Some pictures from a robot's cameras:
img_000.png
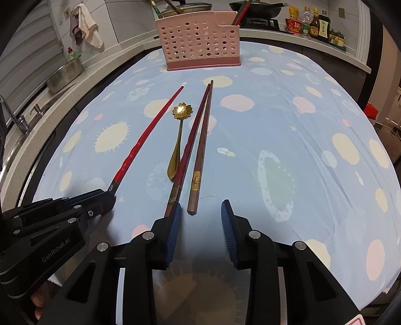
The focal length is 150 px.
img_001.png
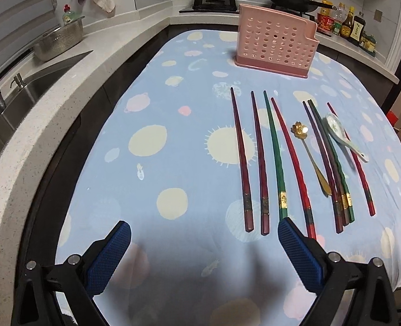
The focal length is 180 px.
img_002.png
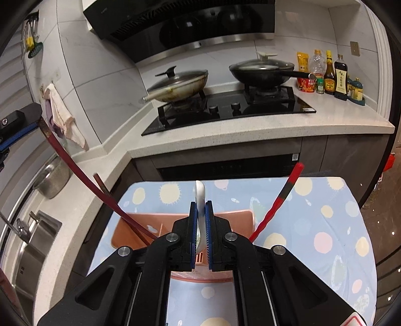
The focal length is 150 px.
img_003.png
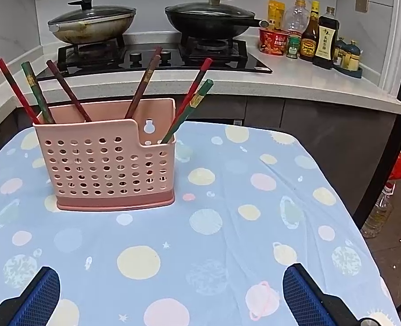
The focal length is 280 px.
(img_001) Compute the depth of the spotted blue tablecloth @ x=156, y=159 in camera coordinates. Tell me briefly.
I'd say 0.211 metres.
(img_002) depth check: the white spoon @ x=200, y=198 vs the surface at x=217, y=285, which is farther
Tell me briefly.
Farther: the surface at x=217, y=285
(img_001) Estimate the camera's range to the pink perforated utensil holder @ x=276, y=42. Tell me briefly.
I'd estimate 0.290 metres.
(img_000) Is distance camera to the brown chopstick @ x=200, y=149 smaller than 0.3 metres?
Yep
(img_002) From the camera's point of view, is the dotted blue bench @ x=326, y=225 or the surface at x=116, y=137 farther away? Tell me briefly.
The surface at x=116, y=137.
